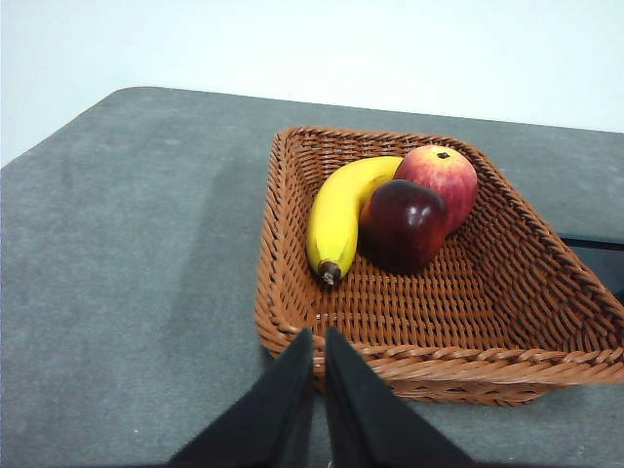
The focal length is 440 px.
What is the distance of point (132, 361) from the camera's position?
254 mm

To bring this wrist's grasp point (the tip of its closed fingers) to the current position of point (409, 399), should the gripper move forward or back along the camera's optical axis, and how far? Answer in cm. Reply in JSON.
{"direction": "forward", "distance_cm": 12.5}

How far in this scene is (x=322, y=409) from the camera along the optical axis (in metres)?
0.238

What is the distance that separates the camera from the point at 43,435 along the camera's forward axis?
0.696ft

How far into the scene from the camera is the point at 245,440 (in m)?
0.072

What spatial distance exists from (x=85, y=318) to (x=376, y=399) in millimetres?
251

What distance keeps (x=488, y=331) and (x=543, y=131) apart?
53.4 centimetres

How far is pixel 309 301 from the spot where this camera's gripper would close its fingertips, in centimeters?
16.3

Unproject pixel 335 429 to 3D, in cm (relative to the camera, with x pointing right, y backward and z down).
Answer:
(0.4, -10.3, 4.5)

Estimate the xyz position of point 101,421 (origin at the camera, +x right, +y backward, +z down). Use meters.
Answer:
(-0.108, -0.221, 0.093)

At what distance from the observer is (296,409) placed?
0.294 feet

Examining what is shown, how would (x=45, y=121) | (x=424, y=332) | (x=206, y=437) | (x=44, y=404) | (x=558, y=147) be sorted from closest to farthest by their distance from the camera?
(x=206, y=437)
(x=44, y=404)
(x=424, y=332)
(x=558, y=147)
(x=45, y=121)

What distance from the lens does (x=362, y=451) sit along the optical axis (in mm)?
72

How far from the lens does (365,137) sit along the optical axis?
1.405 feet

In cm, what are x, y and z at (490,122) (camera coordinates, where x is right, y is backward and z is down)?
(27.8, -72.0, -18.1)

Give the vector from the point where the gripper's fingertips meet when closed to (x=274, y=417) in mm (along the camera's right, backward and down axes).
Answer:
(-9, 45, 3)

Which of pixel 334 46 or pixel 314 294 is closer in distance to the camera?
pixel 314 294

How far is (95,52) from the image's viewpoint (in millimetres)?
657

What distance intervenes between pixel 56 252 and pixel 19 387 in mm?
126

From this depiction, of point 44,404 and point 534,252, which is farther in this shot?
point 534,252

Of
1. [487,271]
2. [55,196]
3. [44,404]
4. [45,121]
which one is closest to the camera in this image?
[44,404]

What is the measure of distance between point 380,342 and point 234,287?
0.369 feet

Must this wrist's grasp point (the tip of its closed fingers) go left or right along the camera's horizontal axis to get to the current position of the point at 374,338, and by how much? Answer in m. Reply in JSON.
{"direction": "right", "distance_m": 0.033}

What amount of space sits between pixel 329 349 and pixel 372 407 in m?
0.027

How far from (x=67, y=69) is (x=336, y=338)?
72.4cm

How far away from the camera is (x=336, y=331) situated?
11.8cm

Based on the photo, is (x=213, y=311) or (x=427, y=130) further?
(x=427, y=130)
